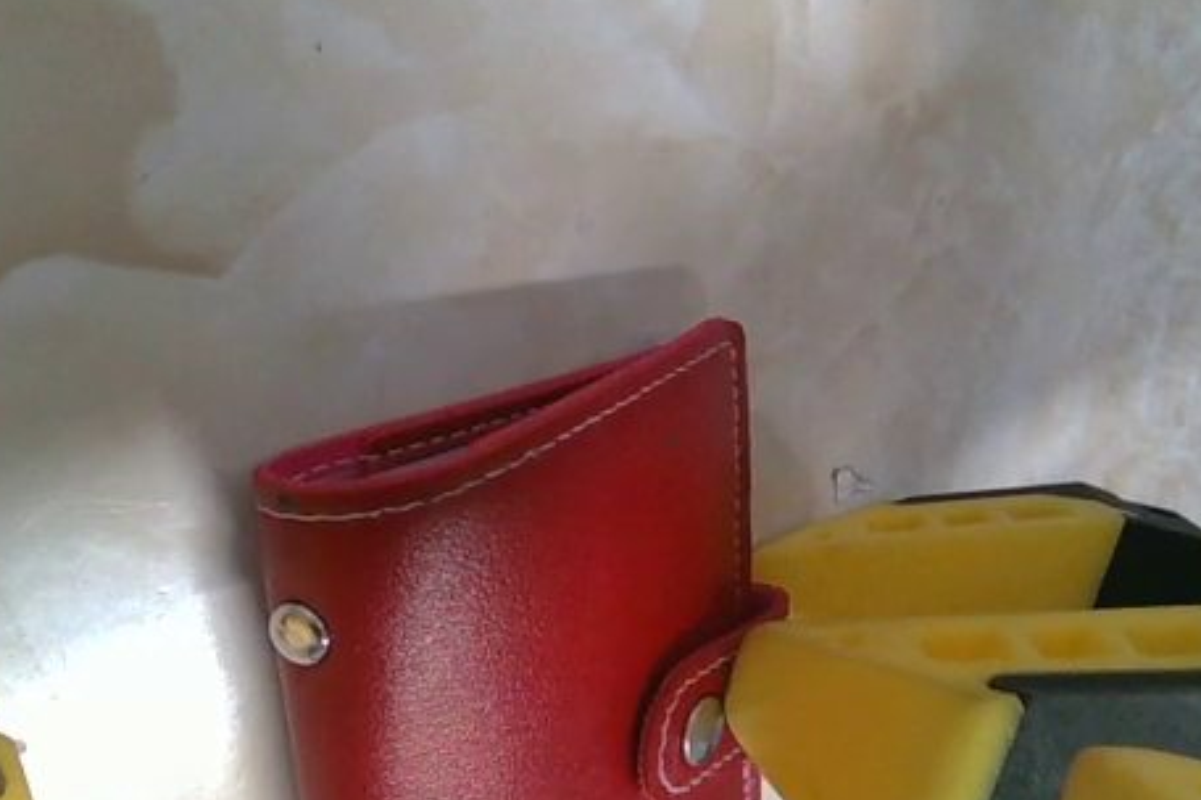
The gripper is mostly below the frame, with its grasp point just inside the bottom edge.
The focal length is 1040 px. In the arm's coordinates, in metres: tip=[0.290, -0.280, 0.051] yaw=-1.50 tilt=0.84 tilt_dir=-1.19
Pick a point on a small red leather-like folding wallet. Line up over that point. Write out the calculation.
Small red leather-like folding wallet: pixel (514, 601)
Going straight down, the gripper lands at: (414, 719)
Gap right in the image ≈ 0.014 m
Gap up in the image ≈ 0.009 m
Image right, in the arm's axes = (cos(yaw), sin(yaw)) = (cos(-1.50), sin(-1.50)) = (0.071, -0.997)
Image up, in the arm's axes = (-sin(yaw), cos(yaw)) = (0.997, 0.071)
Move = gap right * image right + gap up * image up = 0.014 * (0.071, -0.997) + 0.009 * (0.997, 0.071) = (0.010, -0.013) m
Goal = tip + move = (0.290, -0.280) + (0.010, -0.013) = (0.300, -0.293) m
Length of the move = sqrt(0.010^2 + (-0.013)^2) = 0.016 m
Lined up to begin with (within 0.02 m)? 0.016 < 0.02, so yes
